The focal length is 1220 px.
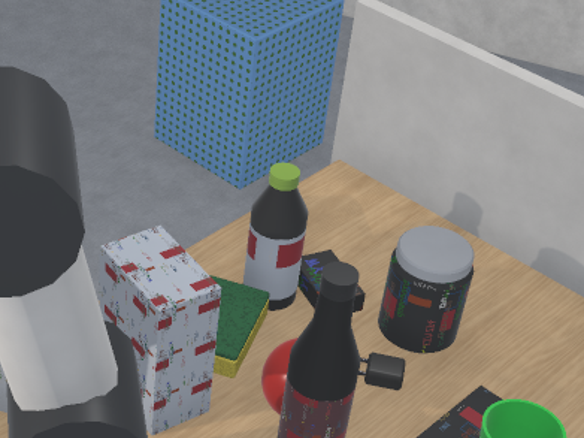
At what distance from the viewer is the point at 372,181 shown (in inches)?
58.81

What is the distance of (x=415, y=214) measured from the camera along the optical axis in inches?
57.07

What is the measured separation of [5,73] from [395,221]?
709mm

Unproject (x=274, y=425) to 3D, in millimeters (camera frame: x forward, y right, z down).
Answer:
(1154, -17, 196)

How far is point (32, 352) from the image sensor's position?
2.763ft

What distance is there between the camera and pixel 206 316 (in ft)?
3.521

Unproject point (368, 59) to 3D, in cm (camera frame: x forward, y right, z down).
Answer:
(142.7, 8.7, -18.4)

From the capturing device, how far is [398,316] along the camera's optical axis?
123.5 cm

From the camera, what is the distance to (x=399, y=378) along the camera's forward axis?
1199 mm

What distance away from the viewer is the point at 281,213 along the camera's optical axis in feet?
3.987

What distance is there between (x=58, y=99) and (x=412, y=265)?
47.9 cm

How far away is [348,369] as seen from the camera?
1017 mm

